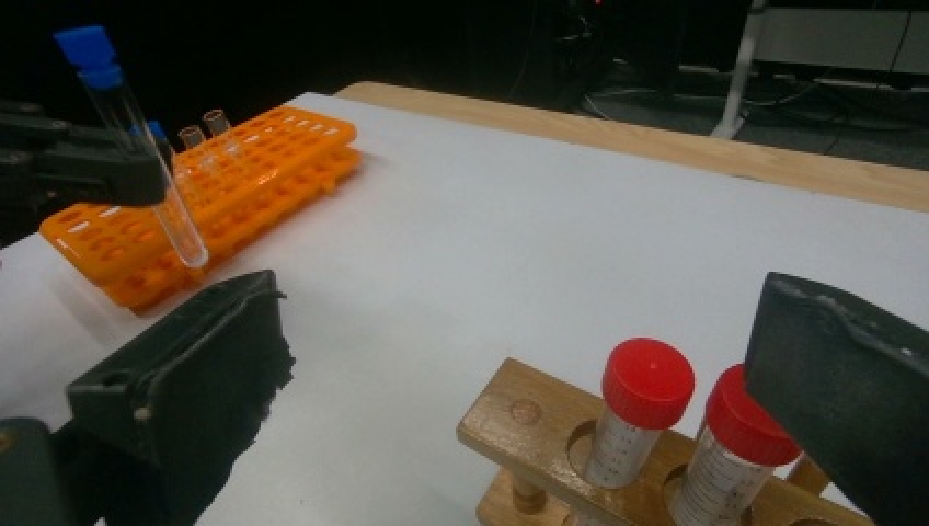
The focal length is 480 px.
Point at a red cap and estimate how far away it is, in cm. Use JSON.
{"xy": [649, 373], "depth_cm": 11.3}
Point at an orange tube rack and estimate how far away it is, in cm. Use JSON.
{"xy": [279, 161], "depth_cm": 40.6}
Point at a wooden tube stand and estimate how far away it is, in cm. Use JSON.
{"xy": [526, 424], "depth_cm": 15.7}
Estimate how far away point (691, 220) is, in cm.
35.5
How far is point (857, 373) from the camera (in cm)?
6.2
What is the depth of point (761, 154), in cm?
43.9
